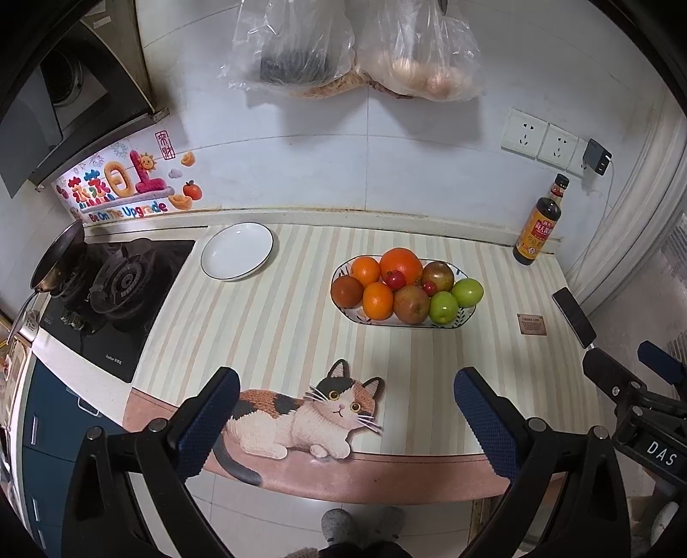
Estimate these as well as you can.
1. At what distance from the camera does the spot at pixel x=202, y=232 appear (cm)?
62.6
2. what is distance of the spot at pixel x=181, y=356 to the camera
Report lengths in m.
0.428
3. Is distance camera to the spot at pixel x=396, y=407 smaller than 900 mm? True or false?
true
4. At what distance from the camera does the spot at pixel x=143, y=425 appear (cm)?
34.1
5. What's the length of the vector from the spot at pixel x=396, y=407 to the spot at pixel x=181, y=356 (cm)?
40.4
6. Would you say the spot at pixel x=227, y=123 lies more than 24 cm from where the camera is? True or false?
true
